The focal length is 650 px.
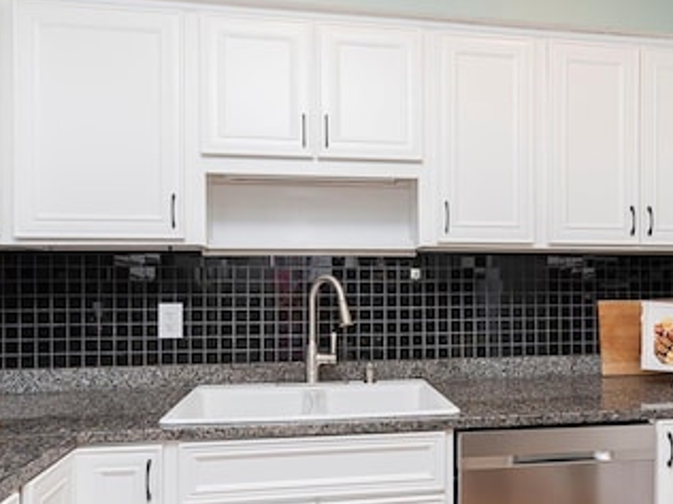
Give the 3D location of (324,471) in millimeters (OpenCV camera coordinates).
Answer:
(-27, 623, 1827)

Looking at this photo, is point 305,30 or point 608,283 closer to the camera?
point 305,30

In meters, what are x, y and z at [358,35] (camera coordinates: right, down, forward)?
(0.08, -0.73, 2.21)

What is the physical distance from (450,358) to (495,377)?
195mm

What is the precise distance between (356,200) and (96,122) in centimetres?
93

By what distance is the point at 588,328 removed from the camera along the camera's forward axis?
2560mm

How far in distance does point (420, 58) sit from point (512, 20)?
1.21 feet

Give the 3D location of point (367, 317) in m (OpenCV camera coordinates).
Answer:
(0.13, 0.26, 2.48)

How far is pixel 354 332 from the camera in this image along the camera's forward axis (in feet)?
8.10

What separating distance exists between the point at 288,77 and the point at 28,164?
2.80 ft

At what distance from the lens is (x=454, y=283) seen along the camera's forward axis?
2.52m

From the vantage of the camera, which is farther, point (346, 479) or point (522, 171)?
point (522, 171)

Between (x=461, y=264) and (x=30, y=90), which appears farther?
(x=461, y=264)

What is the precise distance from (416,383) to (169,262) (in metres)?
1.01

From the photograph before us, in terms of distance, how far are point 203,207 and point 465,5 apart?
1140 mm

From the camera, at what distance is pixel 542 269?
2559mm

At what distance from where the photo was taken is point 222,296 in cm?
244

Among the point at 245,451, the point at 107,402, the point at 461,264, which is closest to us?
the point at 245,451

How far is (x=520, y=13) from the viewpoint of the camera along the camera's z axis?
7.42ft

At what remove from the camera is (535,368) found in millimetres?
2527

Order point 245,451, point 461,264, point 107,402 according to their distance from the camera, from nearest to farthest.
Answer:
point 245,451 → point 107,402 → point 461,264

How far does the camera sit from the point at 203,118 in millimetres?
2159

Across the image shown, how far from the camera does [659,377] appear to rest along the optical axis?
2439 mm
